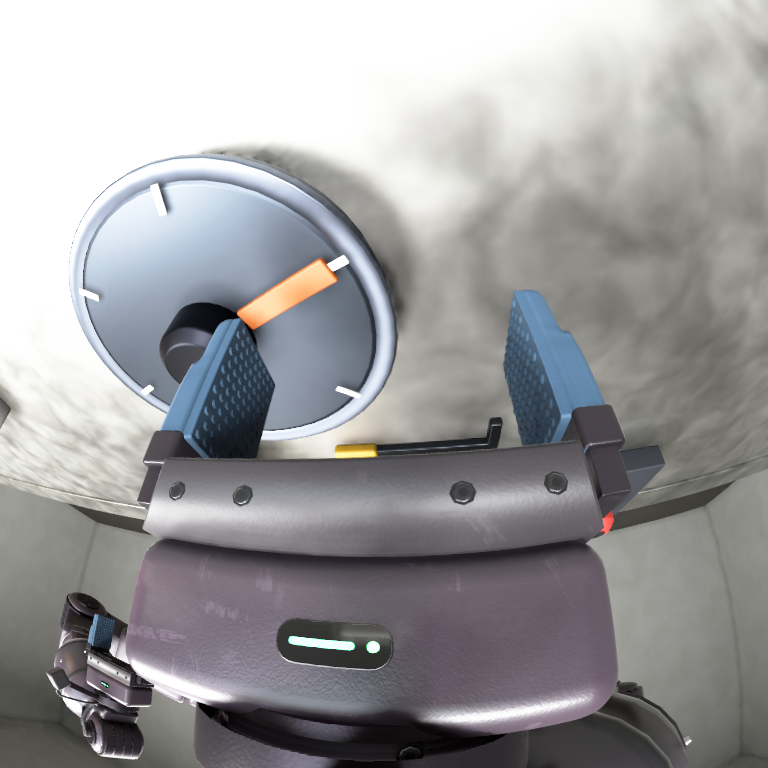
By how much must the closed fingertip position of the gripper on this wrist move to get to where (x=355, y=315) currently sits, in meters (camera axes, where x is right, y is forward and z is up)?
(-0.011, 0.027, 0.015)

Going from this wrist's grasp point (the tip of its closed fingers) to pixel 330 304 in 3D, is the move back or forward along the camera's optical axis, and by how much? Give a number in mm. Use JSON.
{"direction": "forward", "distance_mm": 23}

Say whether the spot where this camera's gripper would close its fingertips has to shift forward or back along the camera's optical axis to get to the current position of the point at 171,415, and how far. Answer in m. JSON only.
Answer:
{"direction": "back", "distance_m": 0.037}

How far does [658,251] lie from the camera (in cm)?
14.4

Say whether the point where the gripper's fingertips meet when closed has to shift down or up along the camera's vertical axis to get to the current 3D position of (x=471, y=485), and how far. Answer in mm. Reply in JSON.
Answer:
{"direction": "down", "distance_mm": 34}

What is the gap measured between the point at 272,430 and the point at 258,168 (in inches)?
6.65

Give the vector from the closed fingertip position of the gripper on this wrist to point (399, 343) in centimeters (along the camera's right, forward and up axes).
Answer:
(1.1, 7.3, 0.8)

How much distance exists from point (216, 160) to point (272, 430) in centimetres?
17.3

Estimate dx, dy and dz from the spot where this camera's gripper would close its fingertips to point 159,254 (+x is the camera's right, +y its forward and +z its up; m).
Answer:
(-0.097, -0.001, 0.042)

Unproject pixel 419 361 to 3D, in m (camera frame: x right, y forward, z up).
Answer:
(0.021, 0.215, 0.014)

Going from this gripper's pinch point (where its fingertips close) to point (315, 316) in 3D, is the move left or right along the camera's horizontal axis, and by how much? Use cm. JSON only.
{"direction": "left", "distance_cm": 2.9}

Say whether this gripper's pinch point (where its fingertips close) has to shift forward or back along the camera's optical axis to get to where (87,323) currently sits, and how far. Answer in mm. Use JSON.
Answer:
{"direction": "forward", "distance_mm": 25}

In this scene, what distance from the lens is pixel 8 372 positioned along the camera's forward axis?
229mm

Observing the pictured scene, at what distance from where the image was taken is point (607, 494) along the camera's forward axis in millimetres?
62

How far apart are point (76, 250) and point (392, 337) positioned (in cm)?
16.5

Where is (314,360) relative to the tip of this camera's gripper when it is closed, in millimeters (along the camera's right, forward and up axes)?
(-33, 49, -4)

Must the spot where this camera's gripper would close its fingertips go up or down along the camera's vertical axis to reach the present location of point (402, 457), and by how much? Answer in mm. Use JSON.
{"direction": "down", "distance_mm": 30}

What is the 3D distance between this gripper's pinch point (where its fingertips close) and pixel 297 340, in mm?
56

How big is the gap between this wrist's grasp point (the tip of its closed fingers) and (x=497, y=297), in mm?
82

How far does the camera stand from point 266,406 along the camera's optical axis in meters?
0.139
